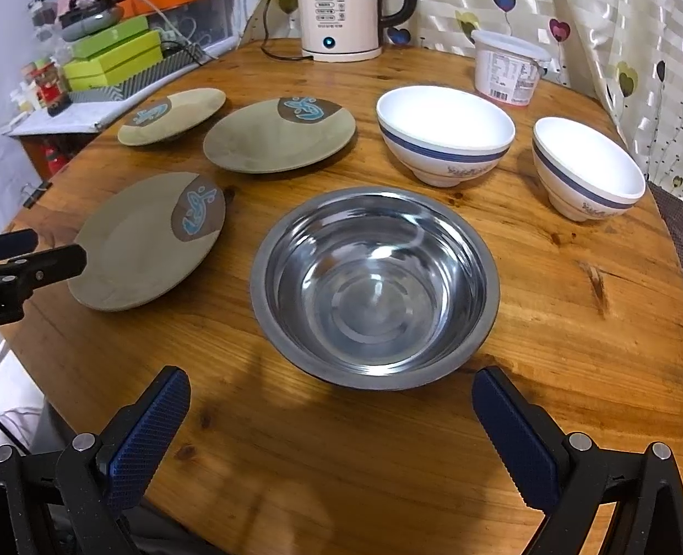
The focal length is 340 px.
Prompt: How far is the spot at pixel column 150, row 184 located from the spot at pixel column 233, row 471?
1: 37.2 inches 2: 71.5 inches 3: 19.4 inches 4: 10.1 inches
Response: 4: 10.1 inches

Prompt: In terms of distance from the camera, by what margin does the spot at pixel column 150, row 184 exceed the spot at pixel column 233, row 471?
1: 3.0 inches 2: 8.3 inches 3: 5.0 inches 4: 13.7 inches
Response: 3: 5.0 inches

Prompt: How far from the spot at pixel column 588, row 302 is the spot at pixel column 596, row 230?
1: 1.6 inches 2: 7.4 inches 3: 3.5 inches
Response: 3: 3.5 inches

